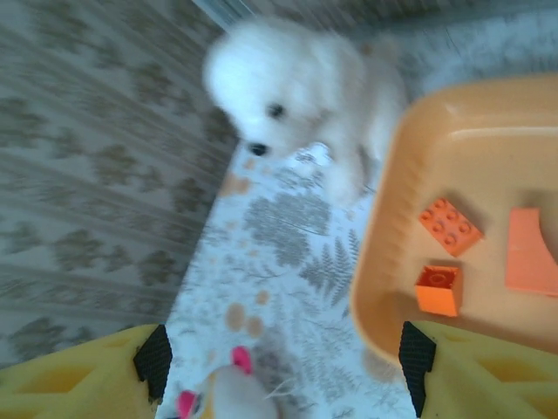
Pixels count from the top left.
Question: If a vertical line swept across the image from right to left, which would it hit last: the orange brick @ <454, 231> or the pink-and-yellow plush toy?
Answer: The pink-and-yellow plush toy

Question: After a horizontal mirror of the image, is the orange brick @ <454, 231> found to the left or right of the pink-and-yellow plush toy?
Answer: Left

